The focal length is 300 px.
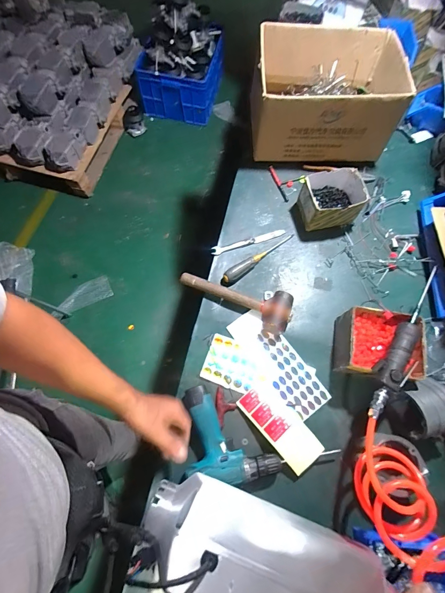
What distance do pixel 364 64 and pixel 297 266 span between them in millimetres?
651

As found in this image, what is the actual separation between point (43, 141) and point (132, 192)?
0.491 meters

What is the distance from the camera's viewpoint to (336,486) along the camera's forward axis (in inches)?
24.05

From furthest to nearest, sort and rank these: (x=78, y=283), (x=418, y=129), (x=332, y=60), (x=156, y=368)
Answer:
1. (x=78, y=283)
2. (x=156, y=368)
3. (x=418, y=129)
4. (x=332, y=60)

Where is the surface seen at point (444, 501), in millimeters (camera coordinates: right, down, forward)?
(449, 414, 605)

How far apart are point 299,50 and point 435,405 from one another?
3.251 feet

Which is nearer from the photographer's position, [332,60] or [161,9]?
[332,60]

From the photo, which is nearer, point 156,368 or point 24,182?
point 156,368

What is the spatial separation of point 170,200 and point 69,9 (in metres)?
1.254

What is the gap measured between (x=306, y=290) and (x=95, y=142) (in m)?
1.557

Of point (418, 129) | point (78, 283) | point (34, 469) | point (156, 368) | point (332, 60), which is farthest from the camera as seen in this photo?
point (78, 283)

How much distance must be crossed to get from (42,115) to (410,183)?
173.8 cm

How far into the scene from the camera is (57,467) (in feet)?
1.278

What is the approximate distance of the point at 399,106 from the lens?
0.741 meters

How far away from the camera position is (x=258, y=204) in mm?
852

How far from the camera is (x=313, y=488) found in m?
0.611

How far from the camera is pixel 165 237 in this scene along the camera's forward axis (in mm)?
1608

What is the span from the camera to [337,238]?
818 mm

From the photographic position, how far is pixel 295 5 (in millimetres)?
1042

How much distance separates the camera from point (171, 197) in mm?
1722

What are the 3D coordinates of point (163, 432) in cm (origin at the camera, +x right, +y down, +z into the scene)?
(-9.7, 22.2, 49.0)

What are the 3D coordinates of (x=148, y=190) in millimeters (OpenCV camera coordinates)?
(-433, -621, 1748)

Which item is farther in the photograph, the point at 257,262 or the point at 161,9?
the point at 161,9
